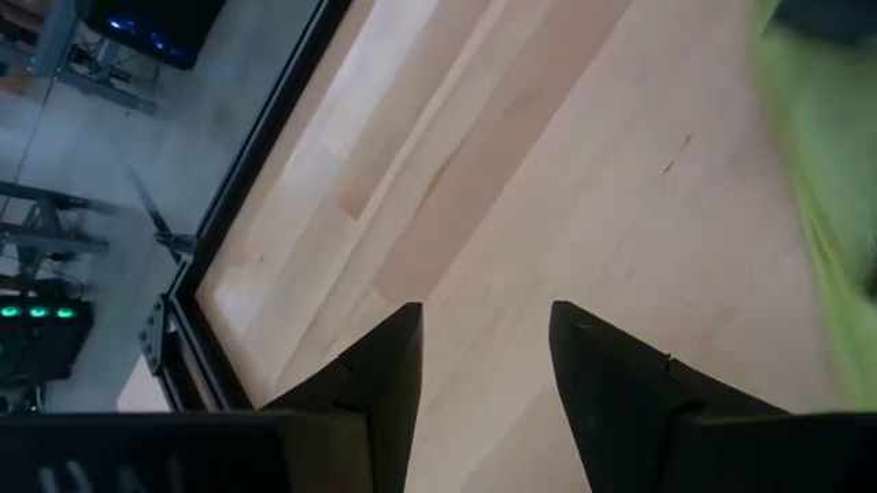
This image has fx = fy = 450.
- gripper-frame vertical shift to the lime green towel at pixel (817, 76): up: 62mm
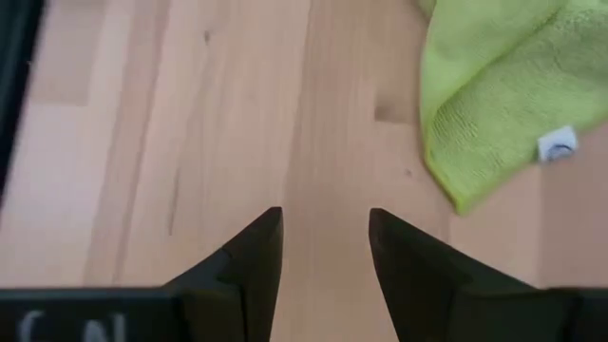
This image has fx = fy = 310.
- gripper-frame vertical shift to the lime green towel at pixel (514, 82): up: 42mm
